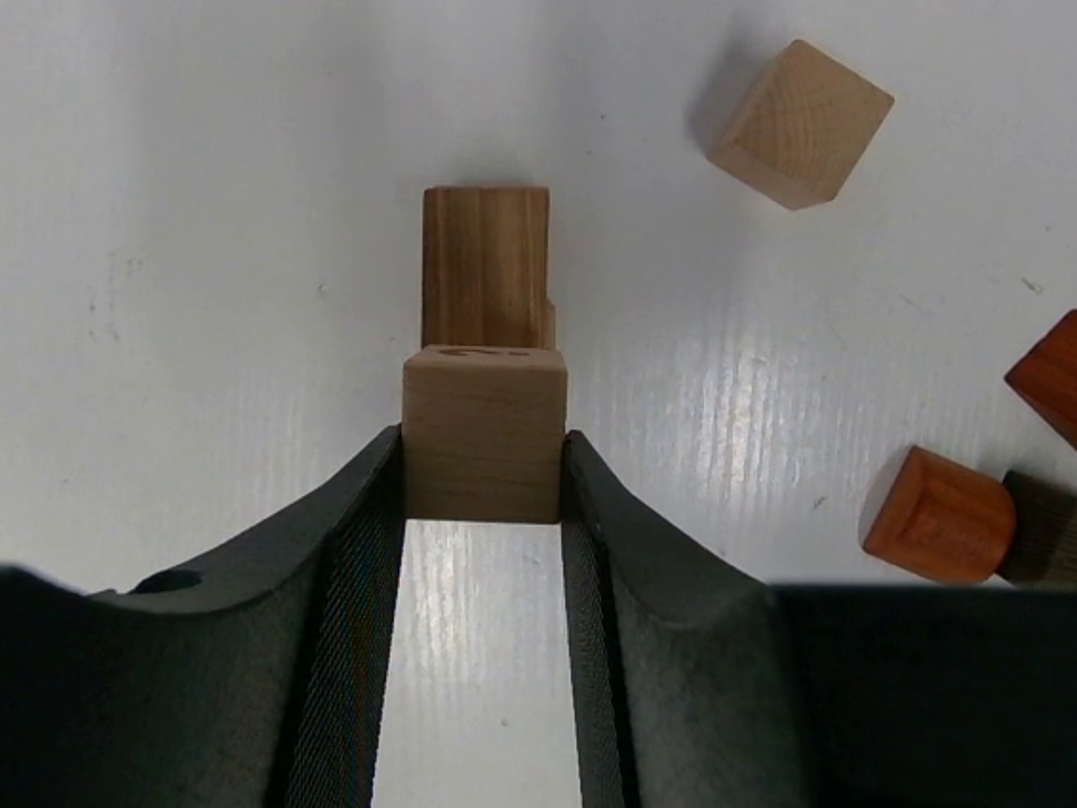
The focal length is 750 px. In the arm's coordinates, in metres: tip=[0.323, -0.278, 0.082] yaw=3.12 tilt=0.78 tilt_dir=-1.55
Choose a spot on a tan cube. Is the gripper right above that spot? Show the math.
Tan cube: pixel (484, 409)
Going straight down, the gripper lands at: (483, 444)
Offset right in the image: about 0.002 m
Offset up in the image: about 0.010 m
Image right, in the arm's axes = (cos(yaw), sin(yaw)) = (cos(3.12), sin(3.12)) = (-1.000, 0.022)
Image up, in the arm's axes = (-sin(yaw), cos(yaw)) = (-0.022, -1.000)
Move = offset right * image right + offset up * image up = 0.002 * (-1.000, 0.022) + 0.010 * (-0.022, -1.000) = (-0.002, -0.010) m
New position = tip + move = (0.323, -0.278) + (-0.002, -0.010) = (0.321, -0.288) m
Length of the move = sqrt((-0.002)^2 + (-0.010)^2) = 0.010 m
Lined up (within 0.02 m)? 0.010 < 0.02, so yes
